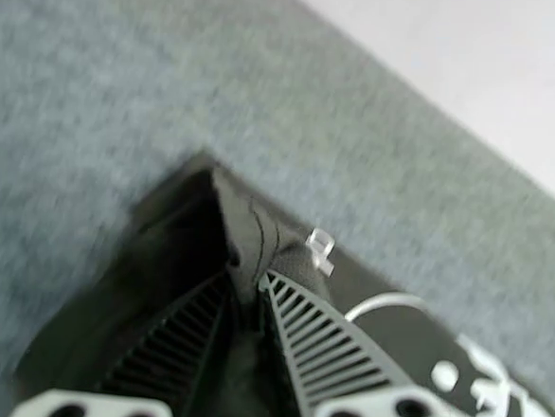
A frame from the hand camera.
Measured from the camera, point column 163, row 164 is 221 mm away.
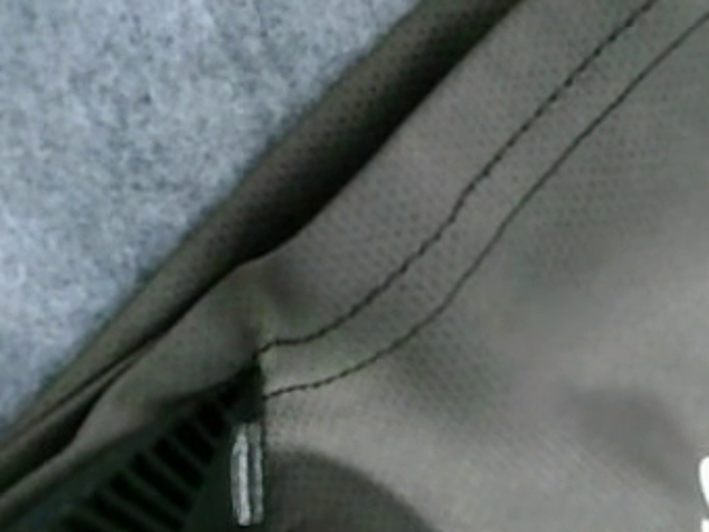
Measured from the camera, point column 402, row 397 is 138 mm away.
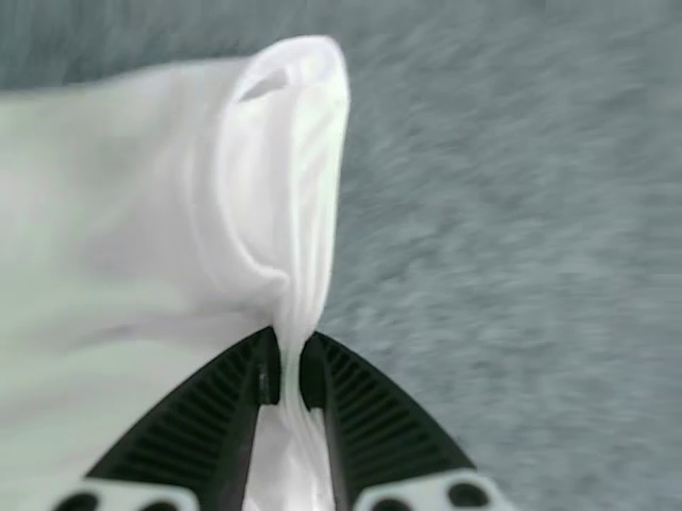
Measured from the camera, point column 45, row 82 is 193 mm away.
